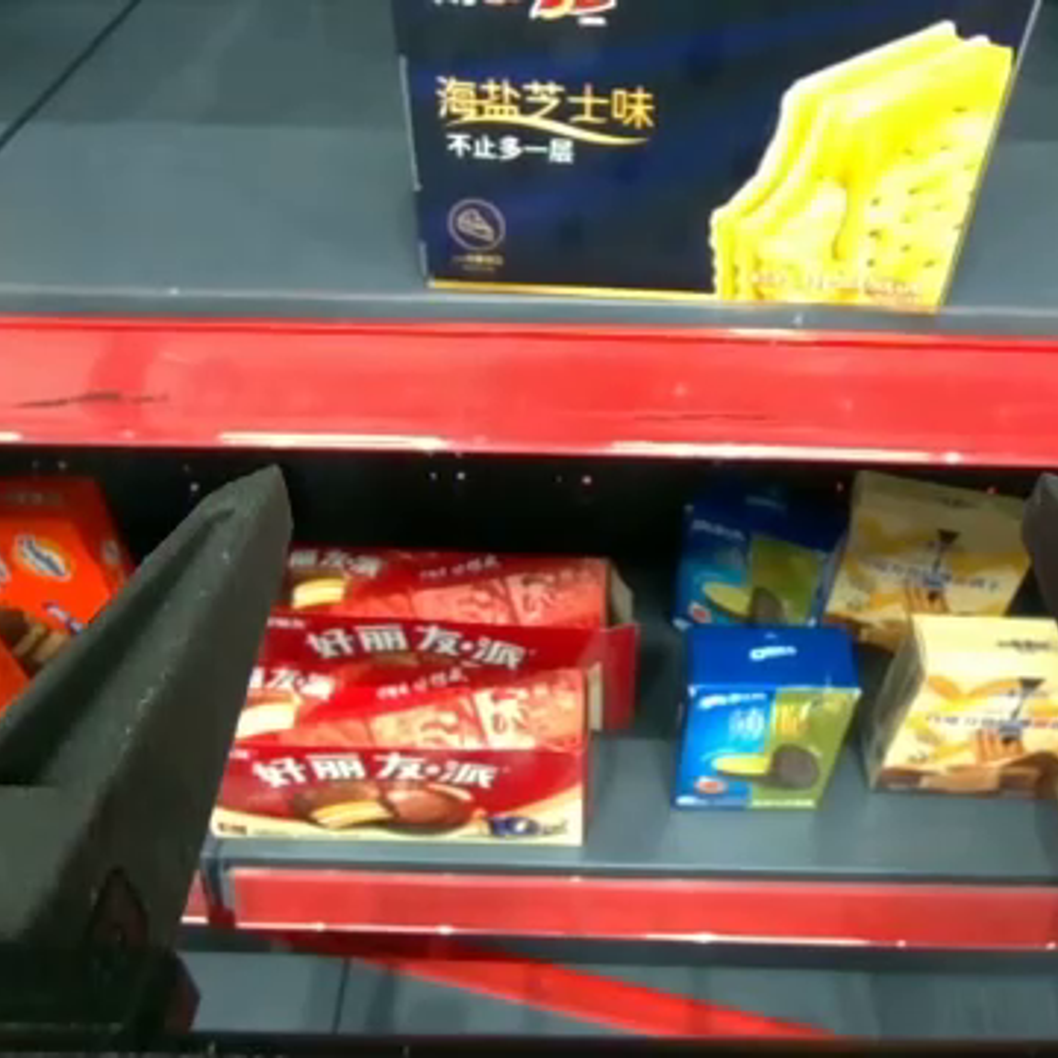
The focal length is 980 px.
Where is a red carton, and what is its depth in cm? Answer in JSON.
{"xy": [412, 721], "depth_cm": 51.4}
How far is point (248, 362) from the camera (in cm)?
27.8
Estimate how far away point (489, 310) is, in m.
0.275
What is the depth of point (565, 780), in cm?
52.4
